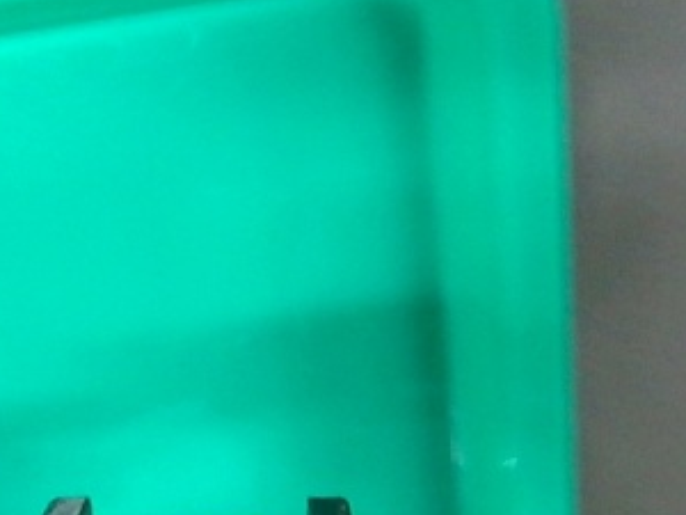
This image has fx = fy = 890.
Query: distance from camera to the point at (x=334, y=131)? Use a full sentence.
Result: The point at (x=334, y=131) sits 22.1 cm from the camera.
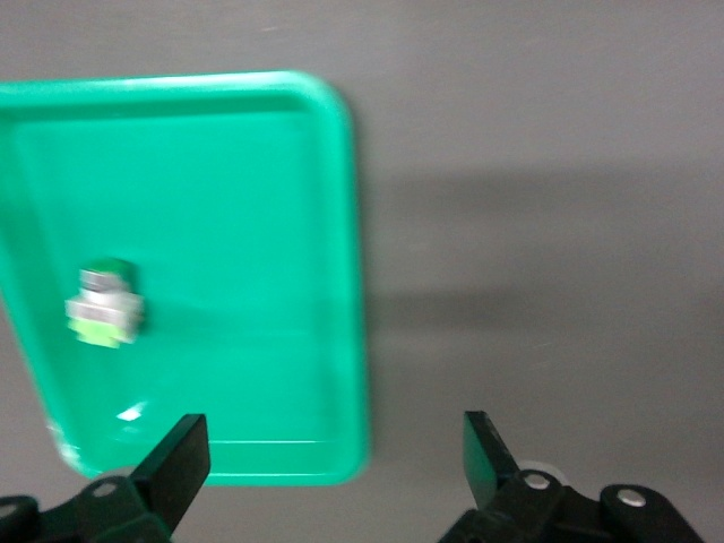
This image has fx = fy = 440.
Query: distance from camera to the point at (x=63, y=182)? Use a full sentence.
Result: The point at (x=63, y=182) sits 31.8 cm from the camera.
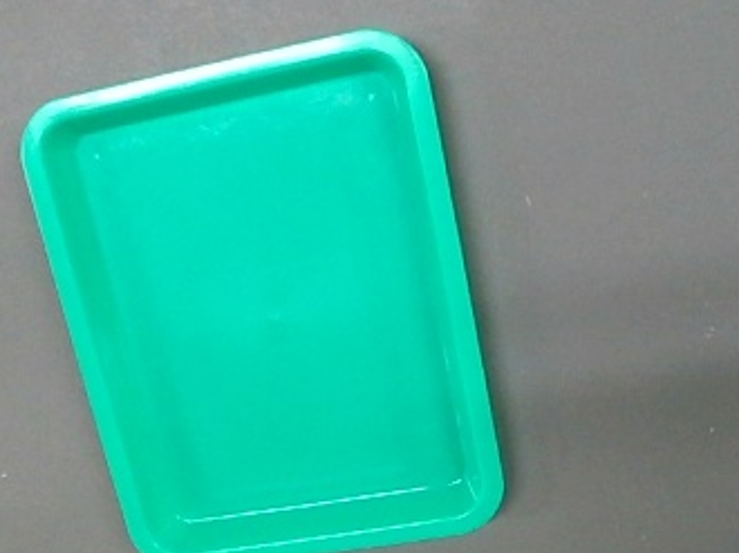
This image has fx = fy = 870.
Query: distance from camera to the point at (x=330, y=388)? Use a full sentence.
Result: The point at (x=330, y=388) sits 59.3 cm from the camera.
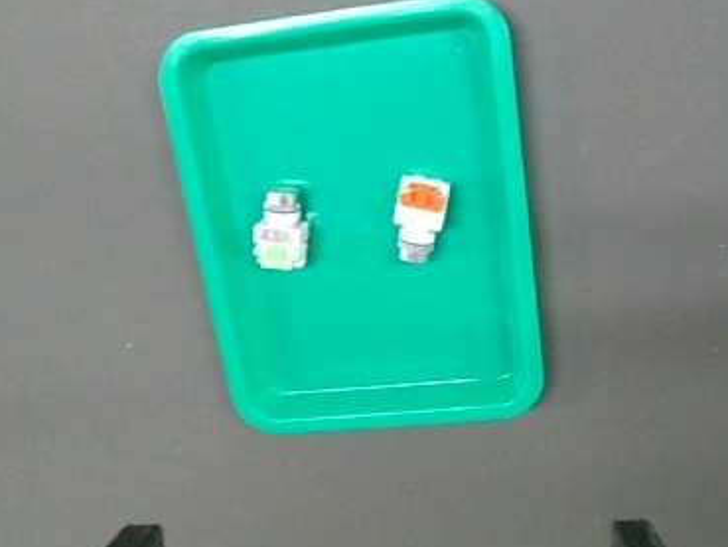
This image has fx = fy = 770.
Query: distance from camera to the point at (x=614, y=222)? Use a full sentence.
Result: The point at (x=614, y=222) sits 58.0 cm from the camera.
